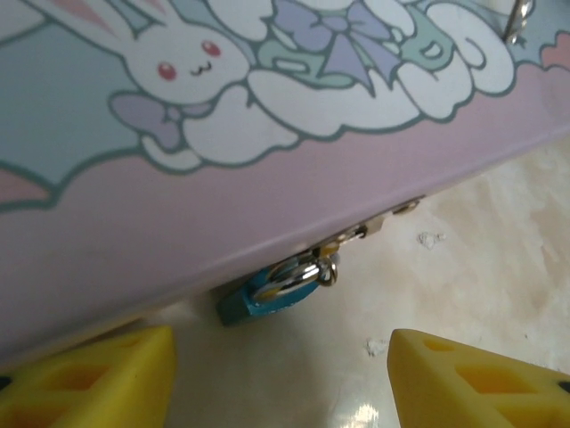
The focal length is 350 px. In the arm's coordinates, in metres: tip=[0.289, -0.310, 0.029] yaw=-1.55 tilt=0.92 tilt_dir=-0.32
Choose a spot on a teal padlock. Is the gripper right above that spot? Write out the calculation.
Teal padlock: at (265, 296)
Going straight down, the gripper lands at: (262, 347)
Offset right in the image ≈ -0.007 m
Offset up in the image ≈ 0.012 m
Image right, in the arm's axes = (cos(yaw), sin(yaw)) = (cos(-1.55), sin(-1.55)) = (0.021, -1.000)
Image up, in the arm's axes = (-sin(yaw), cos(yaw)) = (1.000, 0.021)
Move = offset right × image right + offset up × image up = -0.007 × (0.021, -1.000) + 0.012 × (1.000, 0.021) = (0.012, 0.007) m
New position = tip + move = (0.289, -0.310) + (0.012, 0.007) = (0.301, -0.303) m
Length of the move = √(0.012² + 0.007²) = 0.014 m
Lined up (within 0.02 m)? 0.014 < 0.02, so yes
